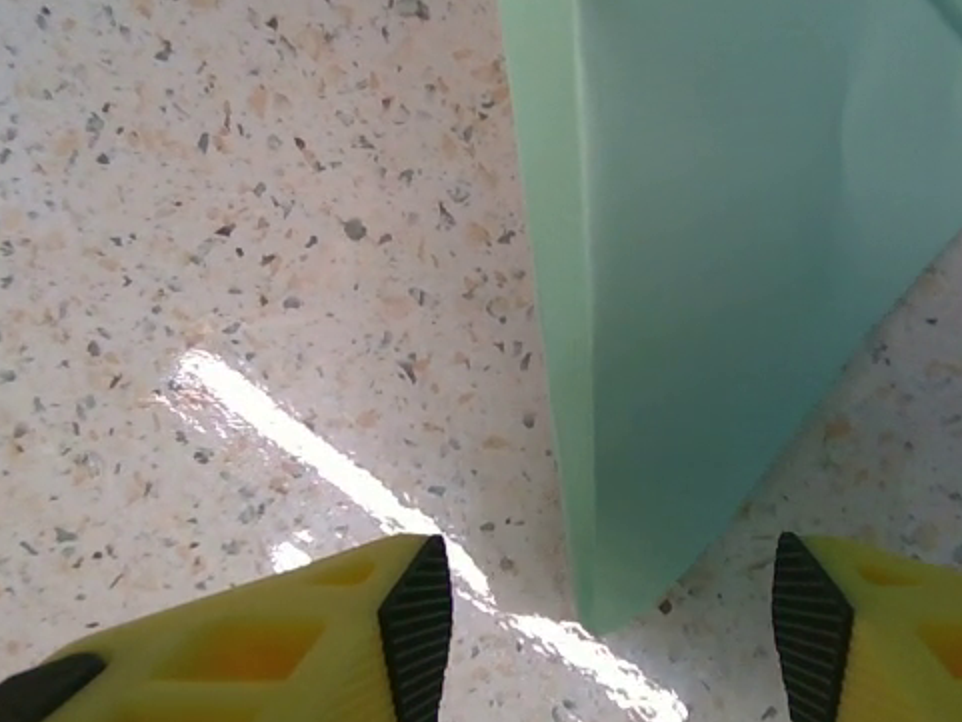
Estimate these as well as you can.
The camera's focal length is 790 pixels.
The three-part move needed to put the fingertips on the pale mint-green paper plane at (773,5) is 2.4 centimetres right, 5.8 centimetres up and 5.5 centimetres forward.
